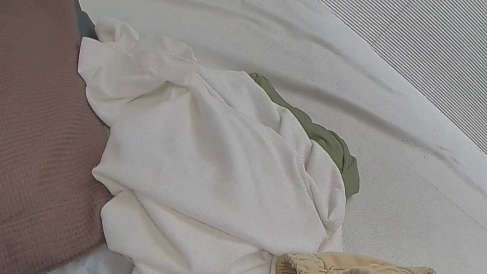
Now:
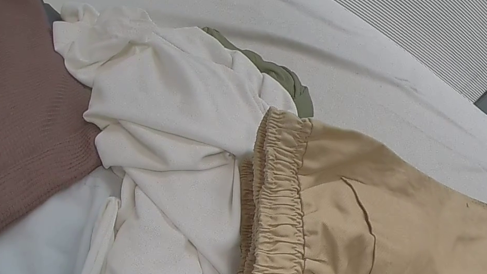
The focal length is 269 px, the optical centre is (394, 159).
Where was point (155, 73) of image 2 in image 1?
[188, 130]
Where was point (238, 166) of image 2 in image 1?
[275, 271]
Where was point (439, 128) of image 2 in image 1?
[477, 206]
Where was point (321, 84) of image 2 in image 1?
[368, 152]
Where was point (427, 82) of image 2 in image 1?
[464, 152]
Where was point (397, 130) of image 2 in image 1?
[439, 210]
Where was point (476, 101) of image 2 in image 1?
out of view
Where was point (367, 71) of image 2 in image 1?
[411, 139]
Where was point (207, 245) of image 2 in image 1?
out of view
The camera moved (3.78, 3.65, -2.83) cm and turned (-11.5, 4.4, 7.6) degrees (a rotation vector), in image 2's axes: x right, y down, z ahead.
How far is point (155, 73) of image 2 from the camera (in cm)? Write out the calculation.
In image 1: (188, 130)
Lens distortion: too large to triangulate
Depth by eye ≈ 15.3 cm
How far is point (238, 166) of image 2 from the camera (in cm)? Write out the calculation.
In image 1: (275, 271)
Lens distortion: too large to triangulate
Depth by eye ≈ 16.9 cm
